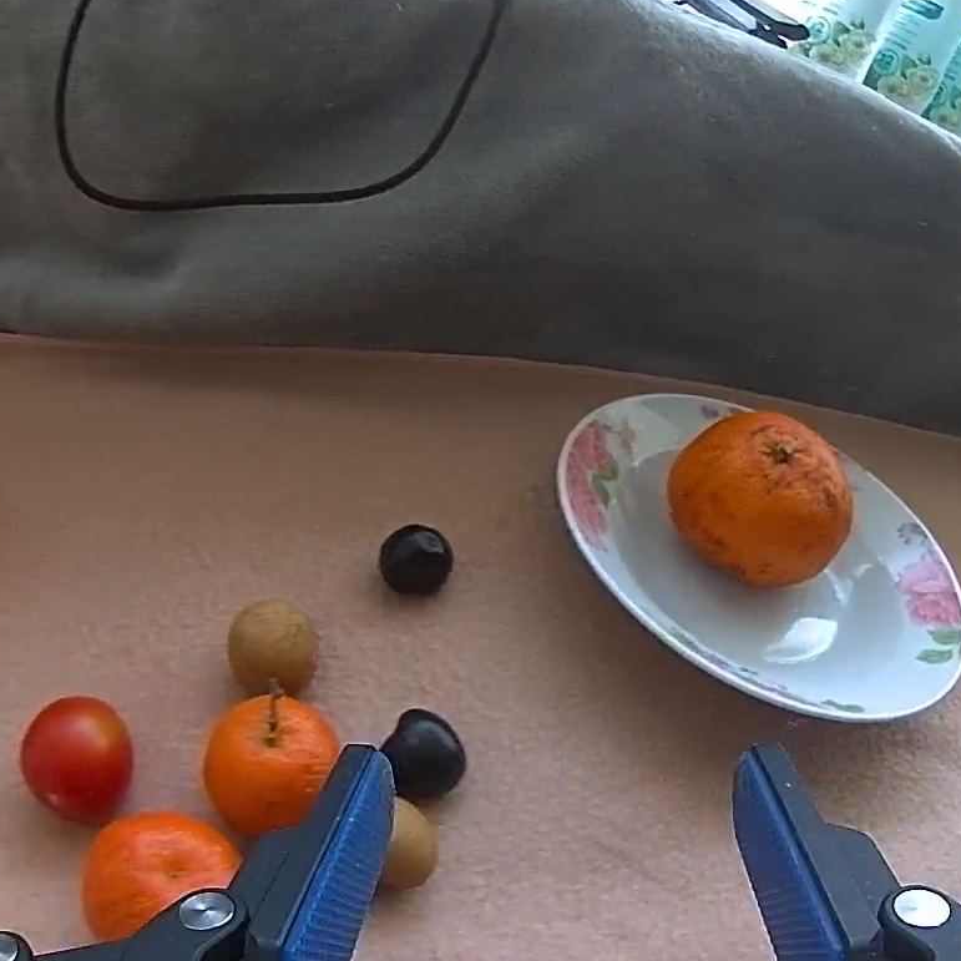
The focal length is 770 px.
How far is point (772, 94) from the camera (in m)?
0.28
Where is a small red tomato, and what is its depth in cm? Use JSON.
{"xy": [76, 755], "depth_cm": 15.6}
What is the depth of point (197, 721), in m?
0.20
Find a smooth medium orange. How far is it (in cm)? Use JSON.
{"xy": [152, 856], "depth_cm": 13.9}
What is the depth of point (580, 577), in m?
0.28
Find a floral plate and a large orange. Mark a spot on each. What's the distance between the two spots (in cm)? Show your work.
Floral plate: pixel (873, 637), depth: about 29.2 cm
Large orange: pixel (762, 502), depth: about 27.0 cm
Difference in the image plane: about 7.4 cm
Depth difference = 29.2 - 27.0 = 2.2 cm
Straight-line distance = sqrt(difference in the image plane^2 + depth difference^2) = sqrt(7.4^2 + 2.2^2) = 7.7 cm
